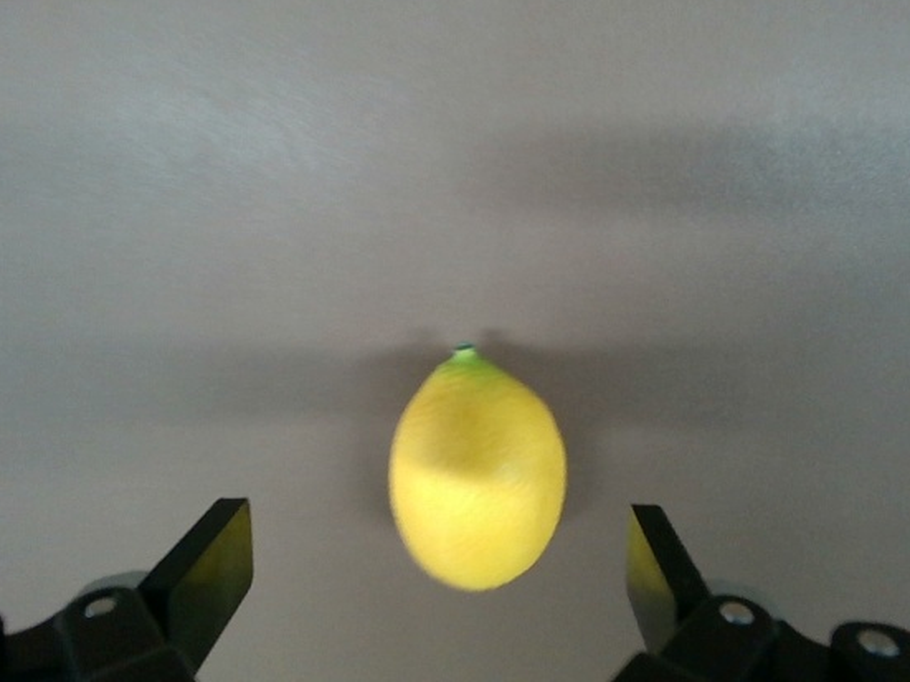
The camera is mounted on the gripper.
Question: Compute the depth of the lemon near 478,474 in camera coordinates. Measure in millimetres. Roughly is fine. Spell it out.
Answer: Two hundred sixteen millimetres

Question: I need to line up with the lemon near 478,474. How far sideways in millimetres? Roughly is fine. Spell it out.
Answer: Right: nine millimetres

